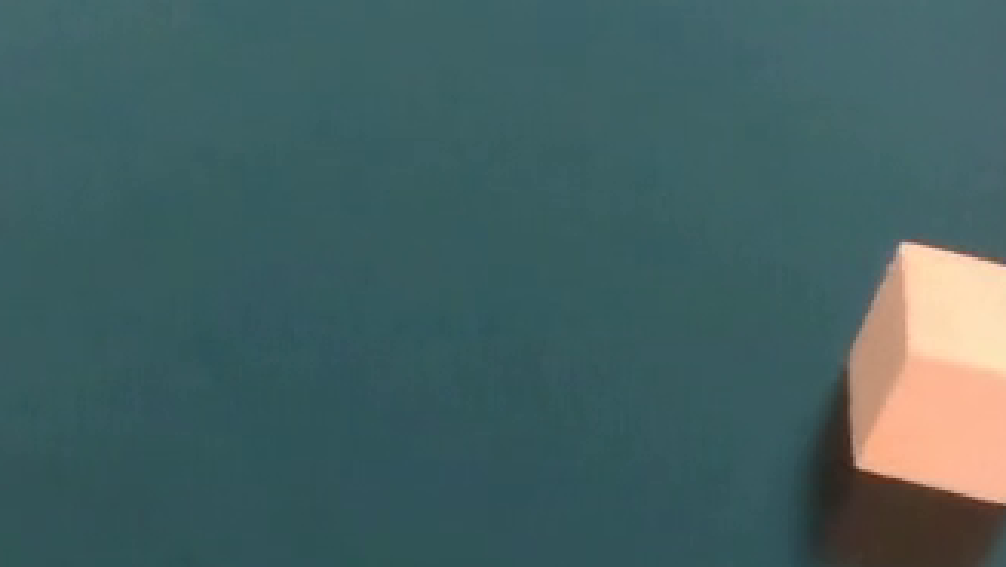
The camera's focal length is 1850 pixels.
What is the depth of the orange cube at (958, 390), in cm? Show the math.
Physical size ~ 5.2 cm
Edge pixels: (934, 489), (991, 260)
Size in pixels = sqrt((991 - 934)**2 + (489 - 260)**2) = 236 px
Depth = focal length * physical size / size in pixels = 1850 * 5.2 / 236 = 40.8 cm
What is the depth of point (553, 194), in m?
0.458
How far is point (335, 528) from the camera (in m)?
0.360
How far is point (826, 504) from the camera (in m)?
0.396
